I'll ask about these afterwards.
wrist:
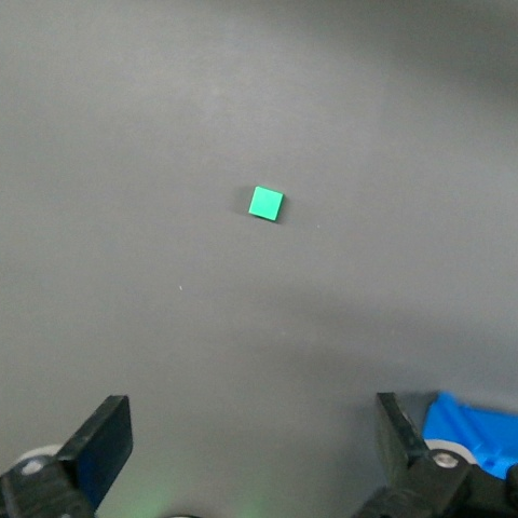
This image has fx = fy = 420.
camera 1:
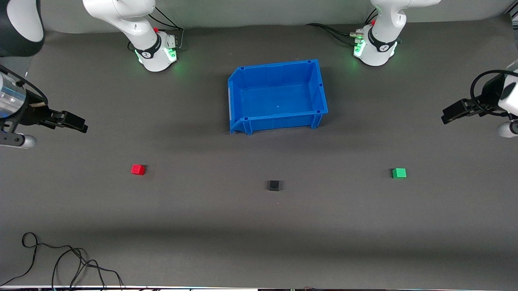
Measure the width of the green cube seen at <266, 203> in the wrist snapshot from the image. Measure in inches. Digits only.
1.5
